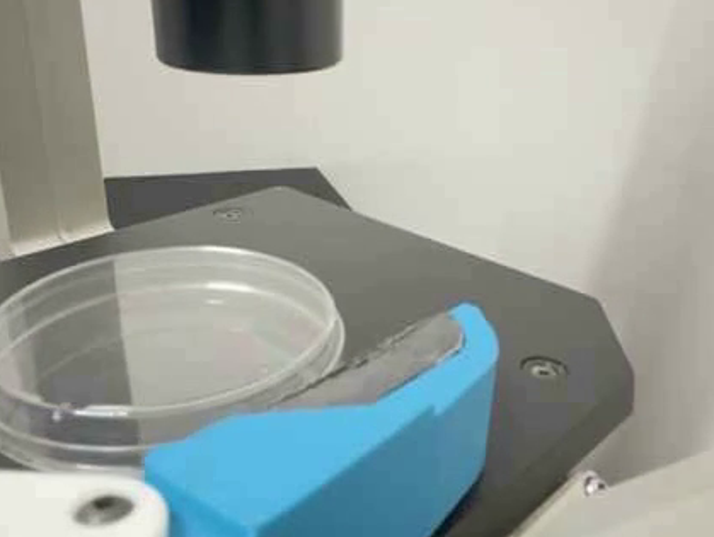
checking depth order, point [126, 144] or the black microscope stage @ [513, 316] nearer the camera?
The black microscope stage @ [513, 316].
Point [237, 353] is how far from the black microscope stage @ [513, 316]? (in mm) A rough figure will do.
78 mm.
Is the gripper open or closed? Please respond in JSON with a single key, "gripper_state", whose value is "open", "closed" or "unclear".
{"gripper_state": "unclear"}
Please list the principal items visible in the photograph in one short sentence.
The photograph shows a clear round dish, a blue part with a grey pad, a dark flat platform with screws, a black cylinder, and a pale metal column.
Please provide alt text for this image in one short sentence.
A blue gripper part with a grey pad beside a clear, shallow round dish on a dark platform beneath a black cylinder.
